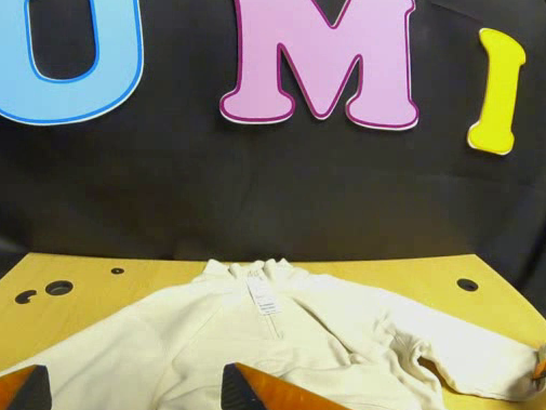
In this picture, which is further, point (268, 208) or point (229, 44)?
point (268, 208)

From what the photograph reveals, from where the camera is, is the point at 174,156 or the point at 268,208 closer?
the point at 174,156

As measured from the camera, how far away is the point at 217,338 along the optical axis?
0.466m

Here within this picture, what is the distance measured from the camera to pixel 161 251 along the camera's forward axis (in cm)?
66.1

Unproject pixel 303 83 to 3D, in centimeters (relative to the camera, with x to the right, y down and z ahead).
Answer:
(6.0, -21.0, 51.7)

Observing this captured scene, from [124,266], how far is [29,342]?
0.284 m

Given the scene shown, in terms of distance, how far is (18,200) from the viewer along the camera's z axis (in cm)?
53.5

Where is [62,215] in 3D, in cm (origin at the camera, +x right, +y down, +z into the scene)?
(-40.1, 2.2, 57.4)

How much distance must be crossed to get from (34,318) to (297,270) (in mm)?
498

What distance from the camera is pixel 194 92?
500 millimetres

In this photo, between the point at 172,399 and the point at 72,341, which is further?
the point at 72,341

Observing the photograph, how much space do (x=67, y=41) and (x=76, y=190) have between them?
1.009ft

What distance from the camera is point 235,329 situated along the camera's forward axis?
495mm

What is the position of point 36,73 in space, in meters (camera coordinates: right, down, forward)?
(-0.349, -0.250, 0.415)

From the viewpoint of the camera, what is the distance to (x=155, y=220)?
613 mm

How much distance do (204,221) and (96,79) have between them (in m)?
0.341

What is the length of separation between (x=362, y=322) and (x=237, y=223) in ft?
0.995

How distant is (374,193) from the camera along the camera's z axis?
65.9cm

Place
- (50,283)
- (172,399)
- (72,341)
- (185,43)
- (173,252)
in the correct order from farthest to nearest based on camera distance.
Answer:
(173,252), (50,283), (185,43), (72,341), (172,399)

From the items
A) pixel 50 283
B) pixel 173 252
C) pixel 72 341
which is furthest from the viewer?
pixel 173 252

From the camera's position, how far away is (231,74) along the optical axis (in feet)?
1.632

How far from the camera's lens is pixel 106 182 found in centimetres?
55.2

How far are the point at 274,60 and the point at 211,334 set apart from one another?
47.2 centimetres
